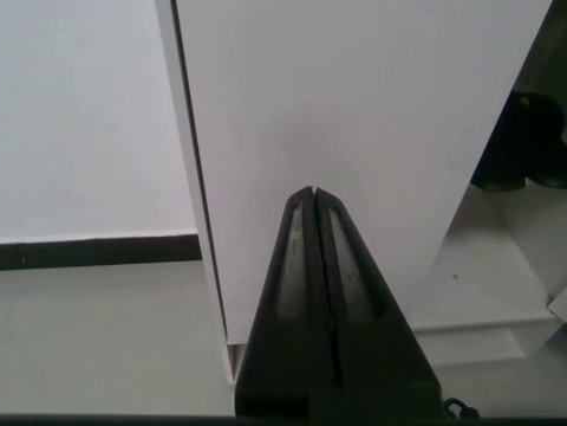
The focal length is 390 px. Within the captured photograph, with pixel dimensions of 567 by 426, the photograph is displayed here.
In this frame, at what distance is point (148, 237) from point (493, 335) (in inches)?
23.35

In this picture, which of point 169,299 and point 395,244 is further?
point 169,299

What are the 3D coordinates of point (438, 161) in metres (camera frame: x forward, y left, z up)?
(0.303, -0.121, 0.040)

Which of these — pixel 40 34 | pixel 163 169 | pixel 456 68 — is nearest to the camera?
pixel 456 68

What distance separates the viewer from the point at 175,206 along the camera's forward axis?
640mm

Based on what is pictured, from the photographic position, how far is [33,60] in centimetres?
46.5

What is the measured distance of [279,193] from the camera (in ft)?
0.99

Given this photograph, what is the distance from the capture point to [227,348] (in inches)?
18.18

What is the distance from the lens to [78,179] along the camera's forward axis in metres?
0.59

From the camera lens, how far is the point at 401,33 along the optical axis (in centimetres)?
22.9

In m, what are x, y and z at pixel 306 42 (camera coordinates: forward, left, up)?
(0.224, -0.013, 0.099)

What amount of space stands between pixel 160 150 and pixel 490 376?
0.61 m

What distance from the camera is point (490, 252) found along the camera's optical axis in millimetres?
589

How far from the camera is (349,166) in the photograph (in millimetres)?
293

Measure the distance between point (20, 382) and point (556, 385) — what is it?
809mm

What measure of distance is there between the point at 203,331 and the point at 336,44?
20.46 inches

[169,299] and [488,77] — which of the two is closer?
[488,77]

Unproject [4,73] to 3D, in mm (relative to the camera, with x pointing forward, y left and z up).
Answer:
(472, 342, 170)

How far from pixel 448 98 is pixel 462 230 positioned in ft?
1.34

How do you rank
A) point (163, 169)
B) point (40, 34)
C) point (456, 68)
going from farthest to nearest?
point (163, 169), point (40, 34), point (456, 68)

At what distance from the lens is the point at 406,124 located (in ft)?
0.90

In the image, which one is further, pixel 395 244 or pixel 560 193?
pixel 560 193

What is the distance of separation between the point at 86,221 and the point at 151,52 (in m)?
0.32
